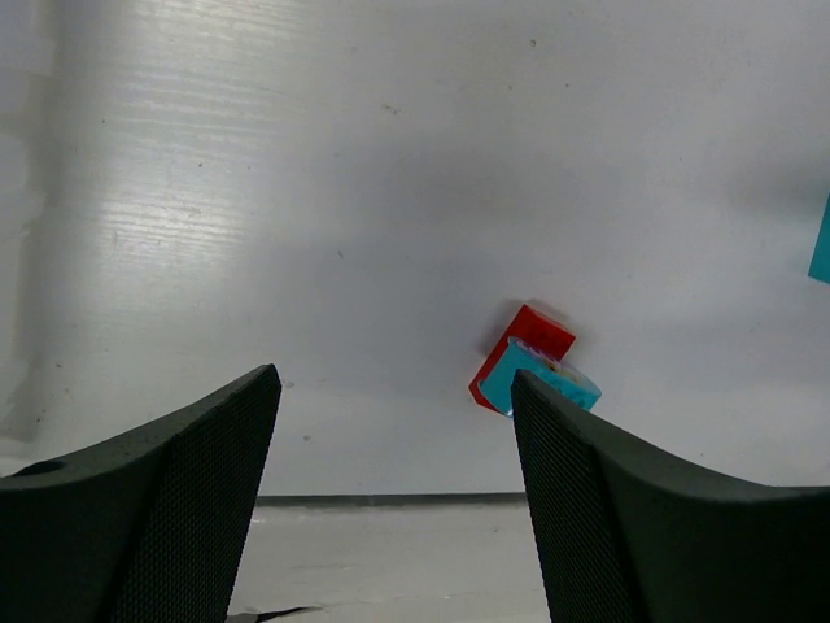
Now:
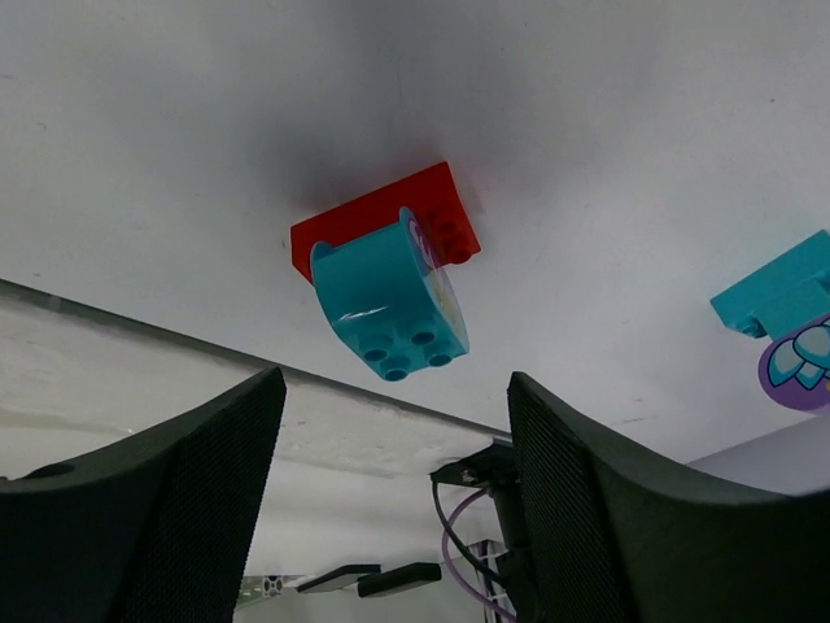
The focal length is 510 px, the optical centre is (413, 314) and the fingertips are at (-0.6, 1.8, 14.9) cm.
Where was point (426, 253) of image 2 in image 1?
[537, 353]
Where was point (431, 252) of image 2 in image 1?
[543, 353]
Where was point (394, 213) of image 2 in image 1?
[506, 342]
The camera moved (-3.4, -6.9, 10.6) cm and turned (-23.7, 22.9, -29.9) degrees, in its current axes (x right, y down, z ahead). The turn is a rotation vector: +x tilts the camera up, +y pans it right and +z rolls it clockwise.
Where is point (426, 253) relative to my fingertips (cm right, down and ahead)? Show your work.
Same point in image 1: (537, 353)
Lens distortion: small
Corrected for the turn = (537, 353) rotated by (23.7, -22.9, 29.9) degrees = (357, 149)
Shift in y = 149 - 253 = -104 px
Pixels from centre = 149 - 314 = -165 px
Depth = (focal length * move down - pixels from centre * move ahead) / shift = (510 * (-6.9) - (-165) * 10.6) / (-104) = (-3519 - (-1749)) / (-104) = -1770 / (-104) = 17.0 cm
Right of the camera = (x - centre x) * depth / focal length = (426 - 413) * 17.0 / 510 = 0.4 cm
Down from the camera = (y - centre y) * depth / focal length = (253 - 314) * 17.0 / 510 = -2.0 cm
Offset = (right, down, depth) - fingertips = (0.4, -2.0, 17.0) - (-0.6, 1.8, 14.9) = (1.0, -3.8, 2.1) cm
Between the fingers? no
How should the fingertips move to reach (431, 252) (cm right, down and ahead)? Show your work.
Same point in image 1: (543, 353)
Lens distortion: small
Corrected for the turn = (543, 353) rotated by (23.7, -22.9, 29.9) degrees = (362, 152)
Shift in y = 152 - 252 = -100 px
Pixels from centre = 152 - 314 = -162 px
Depth = (focal length * move down - pixels from centre * move ahead) / shift = (510 * (-6.9) - (-162) * 10.6) / (-100) = (-3519 - (-1717.2)) / (-100) = -1801.8 / (-100) = 18.0 cm
Right of the camera = (x - centre x) * depth / focal length = (431 - 413) * 18.0 / 510 = 0.6 cm
Down from the camera = (y - centre y) * depth / focal length = (252 - 314) * 18.0 / 510 = -2.2 cm
Offset = (right, down, depth) - fingertips = (0.6, -2.2, 18.0) - (-0.6, 1.8, 14.9) = (1.2, -4.0, 3.1) cm
Between the fingers? no
